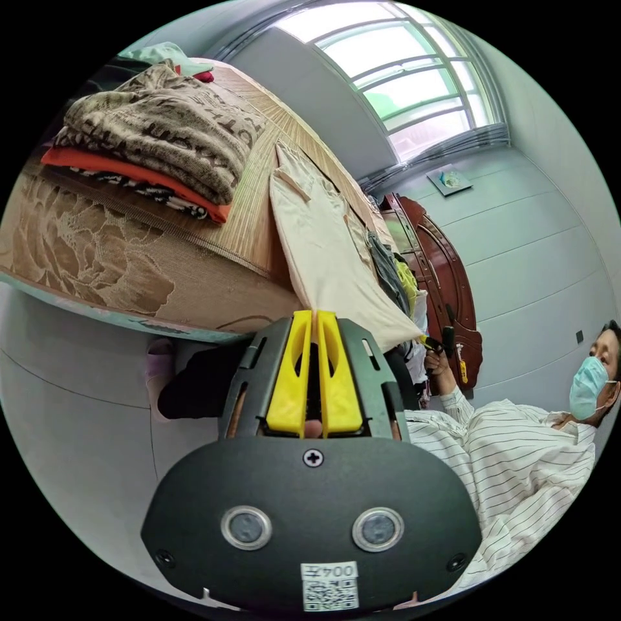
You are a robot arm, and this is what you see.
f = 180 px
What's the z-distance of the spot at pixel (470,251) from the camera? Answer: approximately 146.9 cm
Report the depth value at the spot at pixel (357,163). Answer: approximately 201.9 cm
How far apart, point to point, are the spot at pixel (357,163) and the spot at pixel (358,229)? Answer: approximately 207.0 cm
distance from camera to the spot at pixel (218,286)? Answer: approximately 25.4 cm
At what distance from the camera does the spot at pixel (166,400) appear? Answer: approximately 42.1 cm
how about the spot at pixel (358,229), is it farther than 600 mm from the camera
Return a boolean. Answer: true
